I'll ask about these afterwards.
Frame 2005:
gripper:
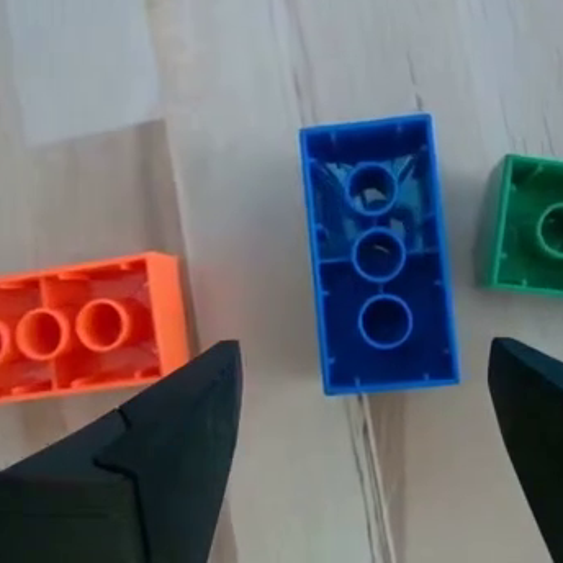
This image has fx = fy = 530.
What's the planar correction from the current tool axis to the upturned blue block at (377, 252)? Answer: To line the gripper up with the upturned blue block at (377, 252), it should move 0.3 cm to the right and 1.4 cm up.
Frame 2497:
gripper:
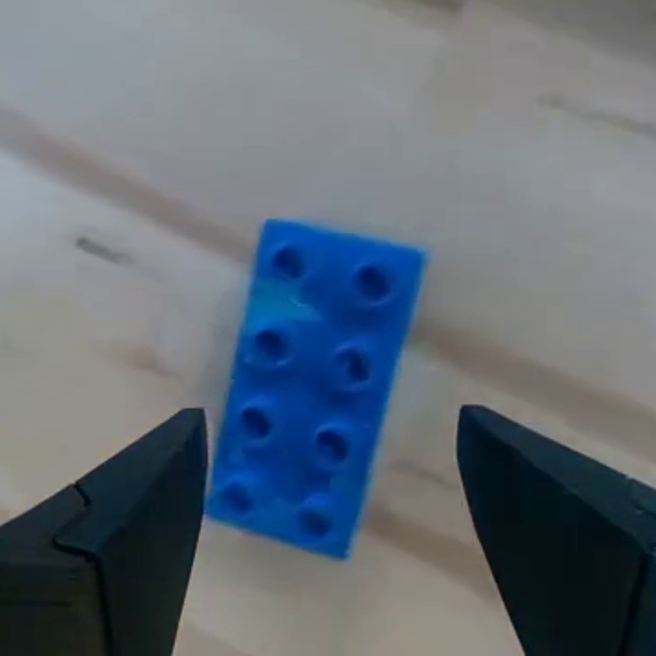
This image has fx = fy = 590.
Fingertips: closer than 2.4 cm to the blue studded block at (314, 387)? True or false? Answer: true
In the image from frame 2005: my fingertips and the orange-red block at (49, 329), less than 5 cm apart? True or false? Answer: false
